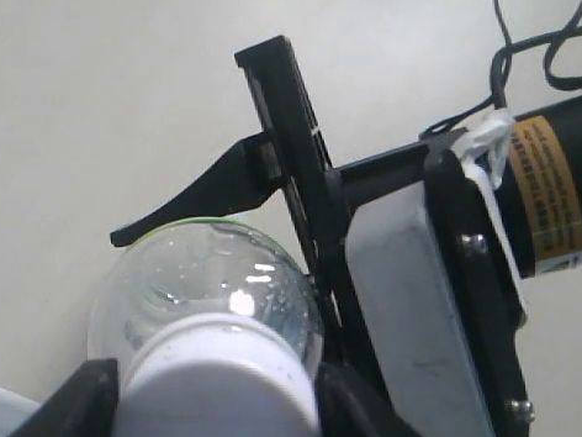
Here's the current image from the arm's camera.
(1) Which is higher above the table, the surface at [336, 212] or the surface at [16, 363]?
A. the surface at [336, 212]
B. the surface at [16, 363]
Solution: A
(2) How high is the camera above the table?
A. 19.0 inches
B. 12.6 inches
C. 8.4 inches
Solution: B
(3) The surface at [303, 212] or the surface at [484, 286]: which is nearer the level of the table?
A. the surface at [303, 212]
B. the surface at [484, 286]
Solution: A
